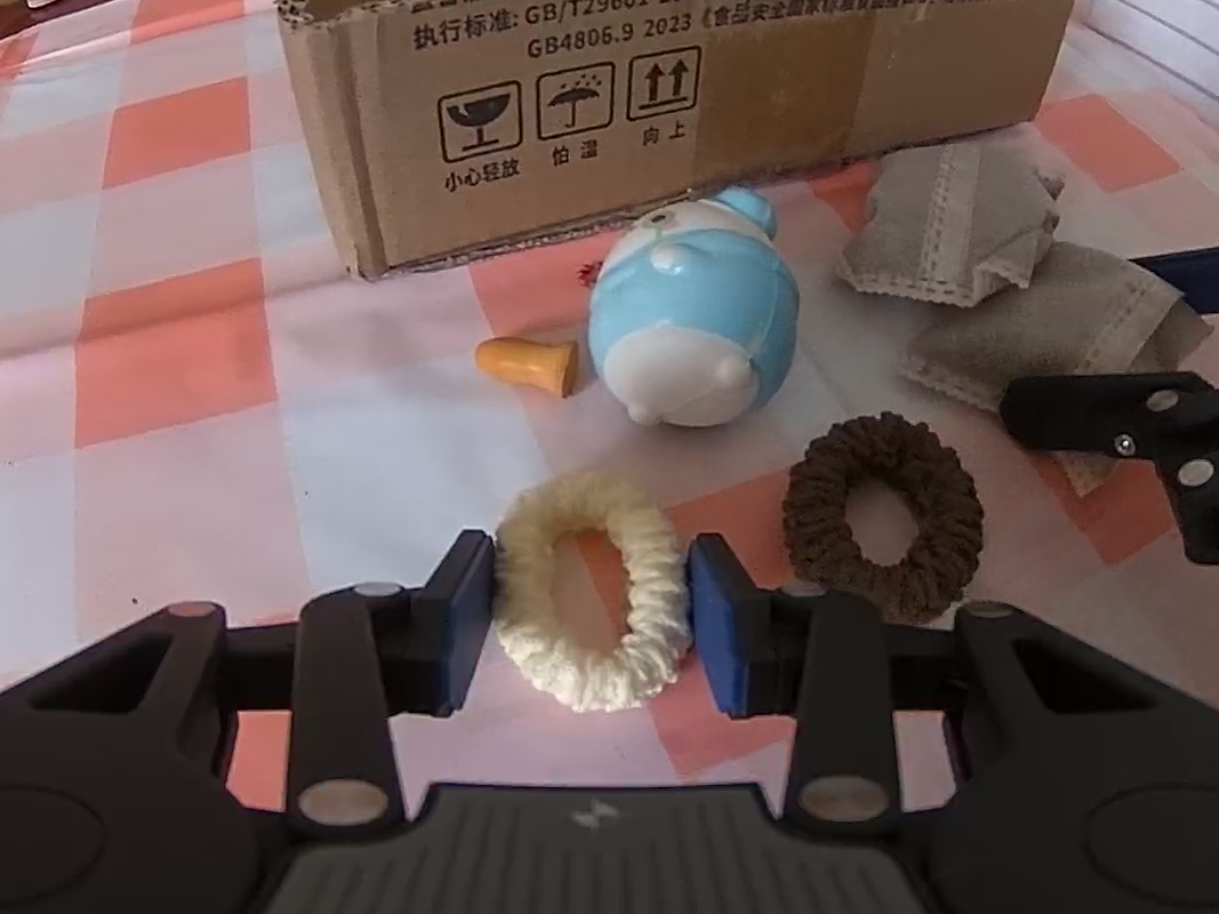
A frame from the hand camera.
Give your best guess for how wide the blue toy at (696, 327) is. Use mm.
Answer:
45 mm
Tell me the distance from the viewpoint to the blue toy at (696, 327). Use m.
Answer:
0.162 m
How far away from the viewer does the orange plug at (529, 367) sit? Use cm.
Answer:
19.1 cm
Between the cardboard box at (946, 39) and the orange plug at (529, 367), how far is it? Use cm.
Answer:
15.9 cm
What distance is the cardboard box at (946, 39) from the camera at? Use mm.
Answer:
230 mm
